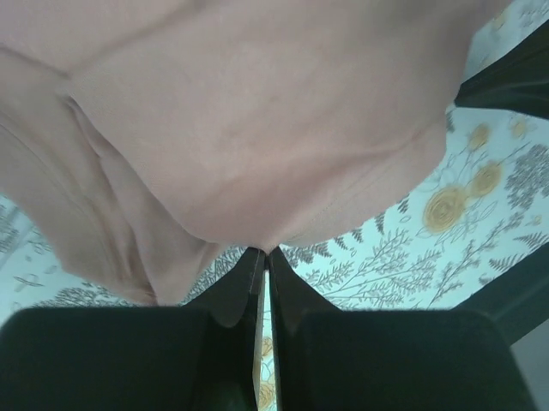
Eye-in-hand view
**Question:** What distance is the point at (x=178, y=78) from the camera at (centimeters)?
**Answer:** 14.8 centimeters

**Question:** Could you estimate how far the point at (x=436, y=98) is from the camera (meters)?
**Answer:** 0.204 meters

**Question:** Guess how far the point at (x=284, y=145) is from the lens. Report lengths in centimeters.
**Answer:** 17.4 centimeters

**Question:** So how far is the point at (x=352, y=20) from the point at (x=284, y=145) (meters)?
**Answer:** 0.069 meters

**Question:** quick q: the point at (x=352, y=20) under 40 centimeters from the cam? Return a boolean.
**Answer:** True

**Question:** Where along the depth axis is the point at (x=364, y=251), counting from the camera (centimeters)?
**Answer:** 24.6 centimeters

